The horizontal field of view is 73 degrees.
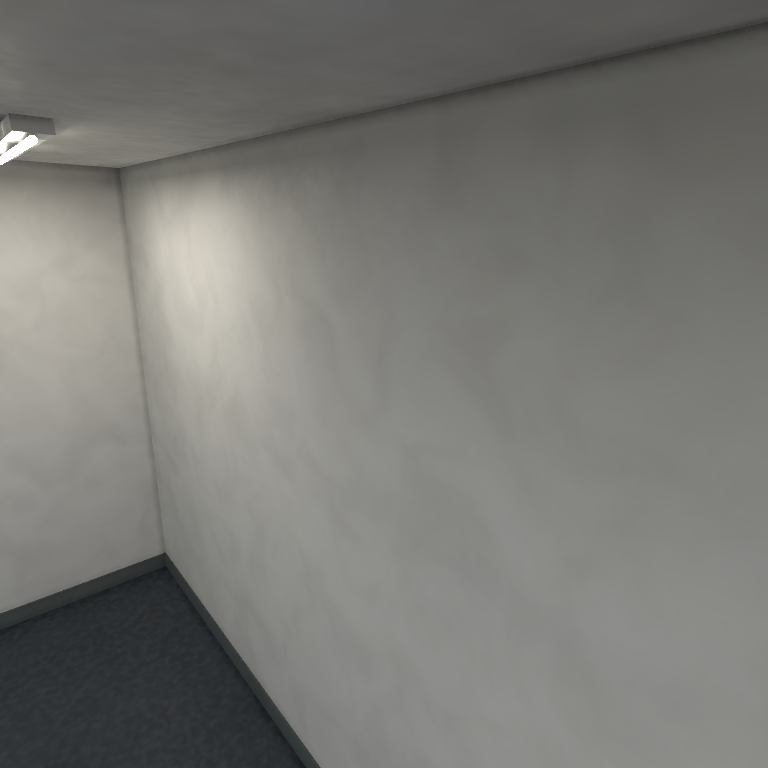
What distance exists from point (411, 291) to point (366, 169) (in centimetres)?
39.5

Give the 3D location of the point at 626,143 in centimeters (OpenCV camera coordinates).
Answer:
(45.1, -44.7, 96.1)

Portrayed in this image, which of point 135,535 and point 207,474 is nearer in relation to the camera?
point 207,474

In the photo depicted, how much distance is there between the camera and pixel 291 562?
2.396 meters

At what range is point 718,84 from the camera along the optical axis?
0.838 meters

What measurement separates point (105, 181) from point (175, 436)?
5.543 ft

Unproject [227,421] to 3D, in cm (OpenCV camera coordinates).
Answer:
(-81.4, 19.5, 268.7)

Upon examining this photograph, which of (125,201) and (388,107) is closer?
(388,107)

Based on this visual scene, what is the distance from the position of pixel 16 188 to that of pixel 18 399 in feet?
4.186

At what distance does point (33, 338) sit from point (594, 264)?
342.5cm

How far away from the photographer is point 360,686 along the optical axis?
6.900 ft

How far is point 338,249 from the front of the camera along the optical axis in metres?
1.695

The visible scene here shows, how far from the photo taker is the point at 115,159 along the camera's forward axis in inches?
111.66

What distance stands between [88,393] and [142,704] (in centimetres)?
196.9

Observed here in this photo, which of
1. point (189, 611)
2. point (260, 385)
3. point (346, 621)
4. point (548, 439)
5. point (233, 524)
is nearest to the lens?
point (548, 439)

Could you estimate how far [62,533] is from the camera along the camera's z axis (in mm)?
3634

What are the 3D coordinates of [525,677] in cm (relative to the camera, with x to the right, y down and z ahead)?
(38.2, 79.3, 139.6)

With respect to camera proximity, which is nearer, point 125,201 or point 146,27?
point 146,27

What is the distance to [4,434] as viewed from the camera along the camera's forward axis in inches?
128.63

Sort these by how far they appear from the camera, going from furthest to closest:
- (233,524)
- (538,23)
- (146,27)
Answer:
1. (233,524)
2. (146,27)
3. (538,23)

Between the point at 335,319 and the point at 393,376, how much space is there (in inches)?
13.16

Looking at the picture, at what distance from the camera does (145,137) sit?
80.13 inches

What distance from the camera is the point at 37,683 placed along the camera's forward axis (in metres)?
3.120
